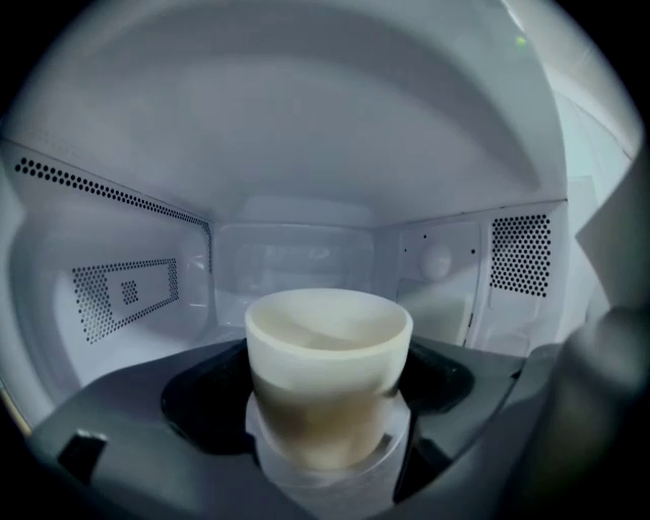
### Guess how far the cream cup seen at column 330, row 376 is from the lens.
0.048 metres or so.

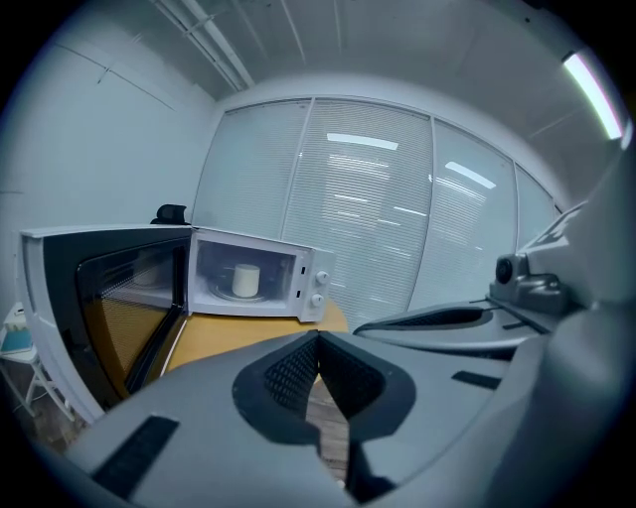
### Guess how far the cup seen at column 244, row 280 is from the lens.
0.451 metres or so.

